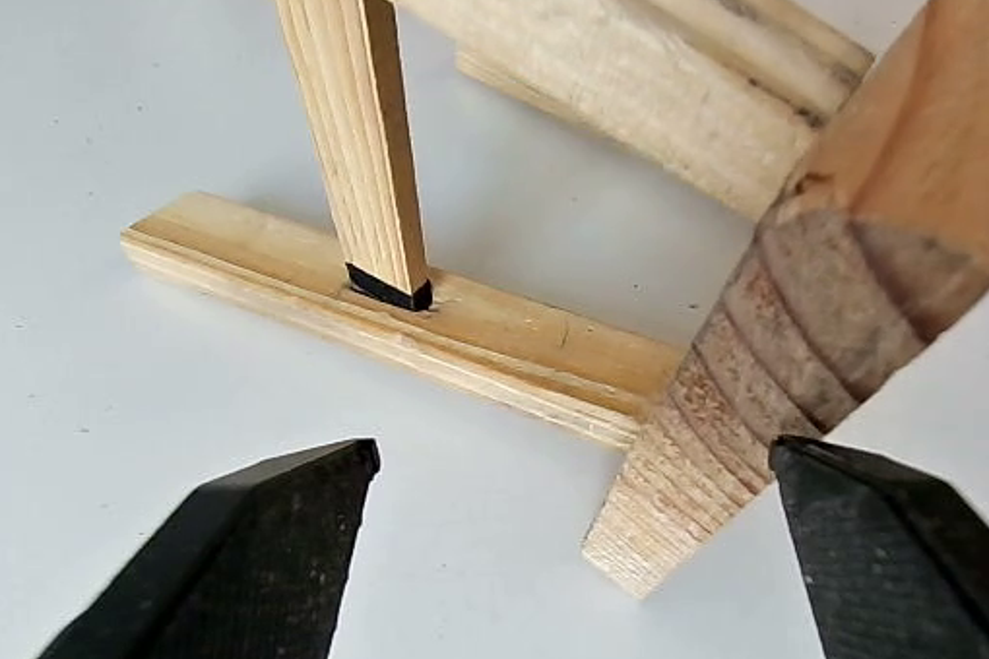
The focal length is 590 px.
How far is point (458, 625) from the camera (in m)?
0.173
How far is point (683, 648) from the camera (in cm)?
17.4
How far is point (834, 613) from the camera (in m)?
0.079
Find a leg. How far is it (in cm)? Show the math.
Pixel: (891, 231)
Endpoints: (787, 186), (958, 317)
Apparent size = √((958 − 787)² + (317 − 186)²) = 215 px
Actual size ≈ 2.5 cm
Distance from the camera = focal length × actual size ÷ apparent size = 590 × 2.5 ÷ 215 = 6.9 cm
